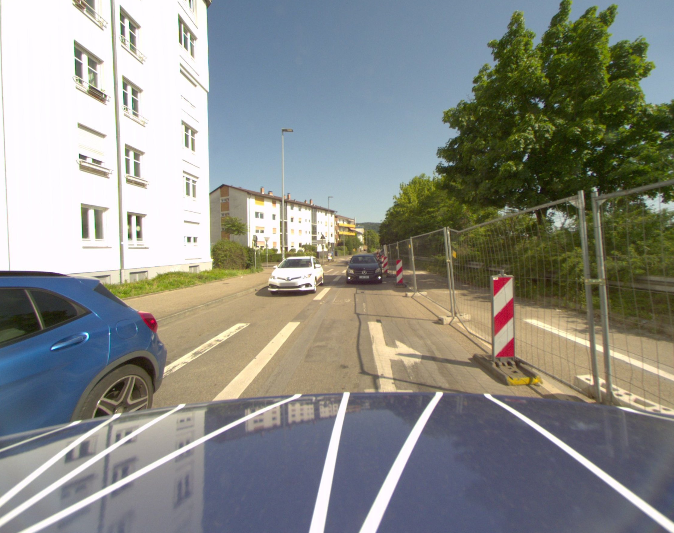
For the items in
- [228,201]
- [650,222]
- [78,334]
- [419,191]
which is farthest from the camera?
[228,201]

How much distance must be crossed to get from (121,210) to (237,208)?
43879 millimetres

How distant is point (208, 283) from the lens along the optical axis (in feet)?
45.6

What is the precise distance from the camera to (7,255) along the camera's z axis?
7.96 metres

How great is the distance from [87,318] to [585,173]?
14.0 meters

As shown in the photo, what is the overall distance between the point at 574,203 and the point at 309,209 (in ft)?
201

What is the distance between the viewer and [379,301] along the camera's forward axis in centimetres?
925

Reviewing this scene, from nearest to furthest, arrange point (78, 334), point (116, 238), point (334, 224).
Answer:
point (78, 334), point (116, 238), point (334, 224)

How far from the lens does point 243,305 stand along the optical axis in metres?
9.47

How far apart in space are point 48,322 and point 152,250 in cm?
1308

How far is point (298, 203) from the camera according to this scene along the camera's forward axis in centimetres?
6422

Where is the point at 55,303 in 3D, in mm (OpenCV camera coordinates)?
(-2084, 270, 2133)

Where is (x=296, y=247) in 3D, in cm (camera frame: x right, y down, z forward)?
(-928, -452, 6399)

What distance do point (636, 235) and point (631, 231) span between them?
64cm

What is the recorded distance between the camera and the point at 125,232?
1174 centimetres

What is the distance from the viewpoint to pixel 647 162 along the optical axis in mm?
7305

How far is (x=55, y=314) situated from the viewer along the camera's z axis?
208 centimetres

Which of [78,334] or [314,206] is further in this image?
[314,206]

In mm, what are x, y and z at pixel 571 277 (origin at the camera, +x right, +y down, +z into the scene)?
(6230, 304, 7047)

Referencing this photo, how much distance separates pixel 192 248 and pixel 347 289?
10.2 m

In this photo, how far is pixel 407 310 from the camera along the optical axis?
7.84m

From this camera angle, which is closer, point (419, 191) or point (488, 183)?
point (488, 183)

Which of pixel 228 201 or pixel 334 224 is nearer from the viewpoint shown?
pixel 228 201
